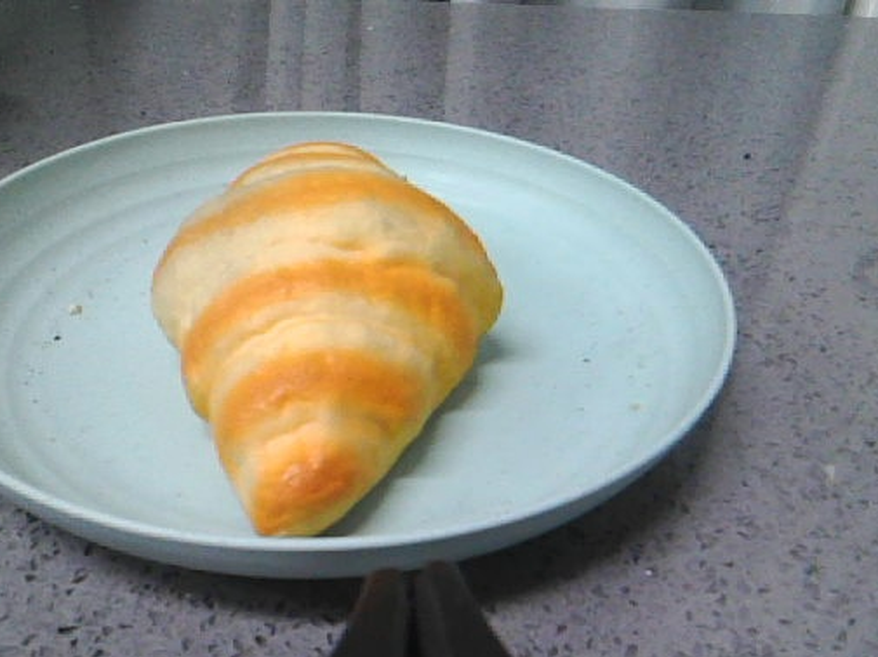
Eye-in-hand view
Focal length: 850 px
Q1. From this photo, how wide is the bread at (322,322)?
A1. 7.5 centimeters.

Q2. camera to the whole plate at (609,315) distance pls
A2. 24.3 centimeters.

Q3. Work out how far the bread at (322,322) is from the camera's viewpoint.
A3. 17.6 centimeters.

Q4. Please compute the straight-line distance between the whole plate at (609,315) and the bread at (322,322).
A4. 10.0 centimeters.

